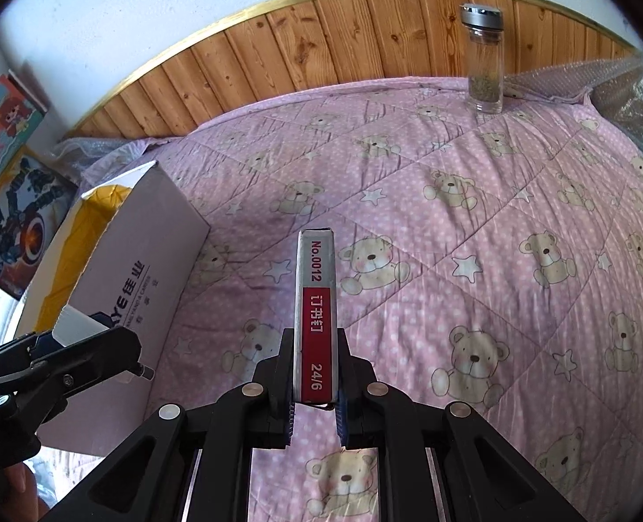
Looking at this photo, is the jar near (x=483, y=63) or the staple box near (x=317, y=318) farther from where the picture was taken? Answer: jar
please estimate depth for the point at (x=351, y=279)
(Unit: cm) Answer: 23.7
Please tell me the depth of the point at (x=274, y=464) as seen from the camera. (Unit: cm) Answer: 16.2
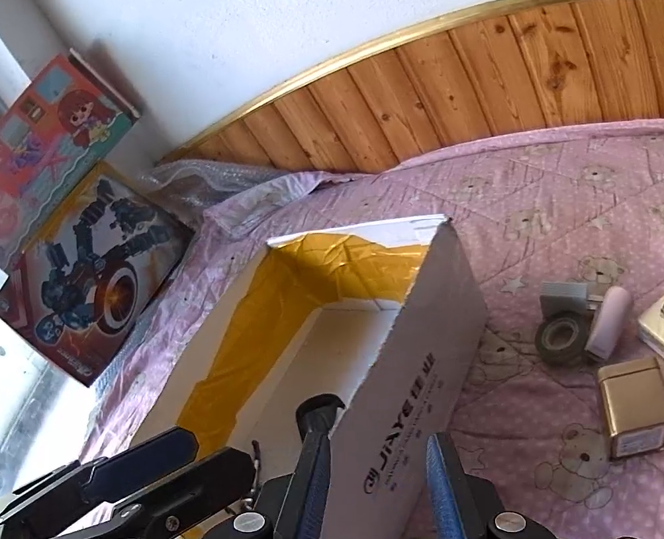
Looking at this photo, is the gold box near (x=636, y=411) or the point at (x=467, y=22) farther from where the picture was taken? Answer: point at (x=467, y=22)
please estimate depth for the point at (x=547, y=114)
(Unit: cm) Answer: 52.8
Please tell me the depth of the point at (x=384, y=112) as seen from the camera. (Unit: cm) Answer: 66.8
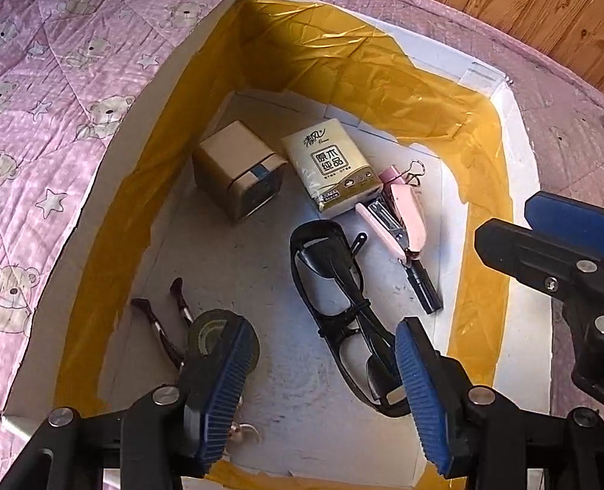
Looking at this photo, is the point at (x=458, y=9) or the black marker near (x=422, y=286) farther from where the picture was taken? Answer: point at (x=458, y=9)
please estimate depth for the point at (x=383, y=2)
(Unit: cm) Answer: 47.1
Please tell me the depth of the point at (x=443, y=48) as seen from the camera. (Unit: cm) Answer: 23.5
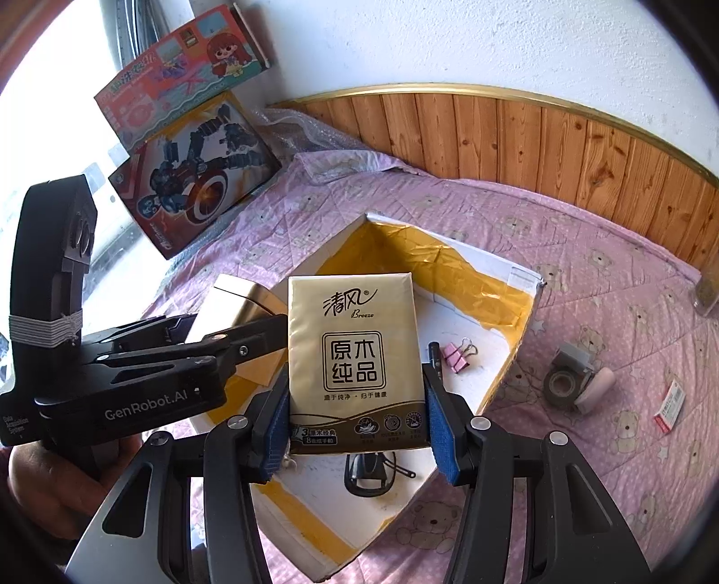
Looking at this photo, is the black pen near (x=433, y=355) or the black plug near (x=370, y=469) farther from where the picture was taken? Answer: black pen
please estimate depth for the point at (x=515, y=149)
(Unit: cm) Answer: 43.0
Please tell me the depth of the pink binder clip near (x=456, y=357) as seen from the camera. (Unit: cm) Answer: 30.3
